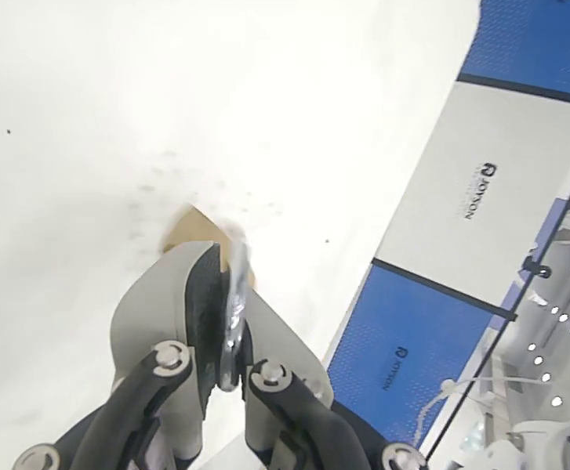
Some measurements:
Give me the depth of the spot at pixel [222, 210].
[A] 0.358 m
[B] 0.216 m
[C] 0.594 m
[B]
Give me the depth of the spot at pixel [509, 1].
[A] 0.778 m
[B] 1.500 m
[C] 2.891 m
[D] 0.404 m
[C]
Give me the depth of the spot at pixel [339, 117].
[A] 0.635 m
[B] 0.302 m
[B]
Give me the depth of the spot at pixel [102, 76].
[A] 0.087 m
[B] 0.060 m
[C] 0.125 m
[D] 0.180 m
[C]
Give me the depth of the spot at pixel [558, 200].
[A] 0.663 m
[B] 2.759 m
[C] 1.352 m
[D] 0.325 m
[B]
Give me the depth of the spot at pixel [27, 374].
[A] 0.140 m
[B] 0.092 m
[A]
